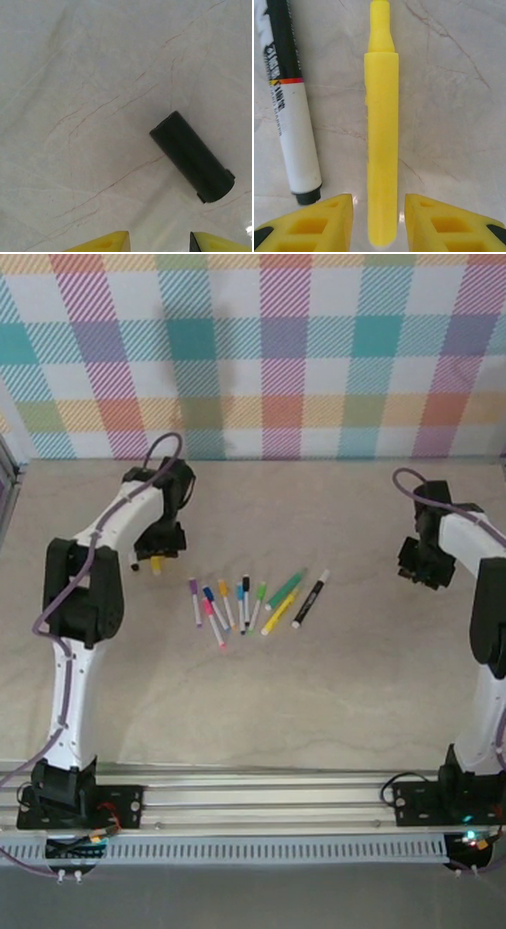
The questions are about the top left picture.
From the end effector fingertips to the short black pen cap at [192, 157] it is 0.035 meters.
